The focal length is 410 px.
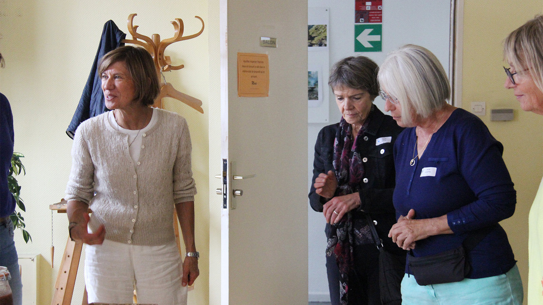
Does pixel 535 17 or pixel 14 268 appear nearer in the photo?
pixel 535 17

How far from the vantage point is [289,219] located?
7.29ft

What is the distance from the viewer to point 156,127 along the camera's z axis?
157 centimetres

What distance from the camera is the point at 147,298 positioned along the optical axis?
150cm

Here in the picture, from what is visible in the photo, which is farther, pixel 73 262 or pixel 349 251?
pixel 73 262

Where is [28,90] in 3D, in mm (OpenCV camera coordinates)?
(-1746, -445, 2938)

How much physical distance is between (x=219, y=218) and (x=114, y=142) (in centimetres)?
132

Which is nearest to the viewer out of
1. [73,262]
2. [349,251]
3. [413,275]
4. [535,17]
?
[535,17]

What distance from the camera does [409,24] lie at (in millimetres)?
3039

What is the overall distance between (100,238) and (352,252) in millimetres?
997

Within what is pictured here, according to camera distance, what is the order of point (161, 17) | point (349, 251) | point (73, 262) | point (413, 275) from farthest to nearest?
point (161, 17) → point (73, 262) → point (349, 251) → point (413, 275)

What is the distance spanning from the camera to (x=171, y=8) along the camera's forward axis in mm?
2906

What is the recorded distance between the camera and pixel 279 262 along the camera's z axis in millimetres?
2150

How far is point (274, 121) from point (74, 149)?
0.95 meters

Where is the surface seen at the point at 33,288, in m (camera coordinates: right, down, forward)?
(-1.70, 0.98, 2.92)

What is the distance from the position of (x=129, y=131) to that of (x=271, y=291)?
110cm

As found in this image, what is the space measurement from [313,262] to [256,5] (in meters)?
2.14

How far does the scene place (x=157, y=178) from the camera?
1.54 meters

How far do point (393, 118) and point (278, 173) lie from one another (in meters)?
0.85

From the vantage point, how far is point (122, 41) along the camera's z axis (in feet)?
7.79

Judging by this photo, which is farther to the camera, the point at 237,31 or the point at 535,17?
the point at 237,31

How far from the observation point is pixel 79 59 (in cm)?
295

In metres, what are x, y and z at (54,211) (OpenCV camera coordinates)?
(-1.58, 0.43, 2.98)
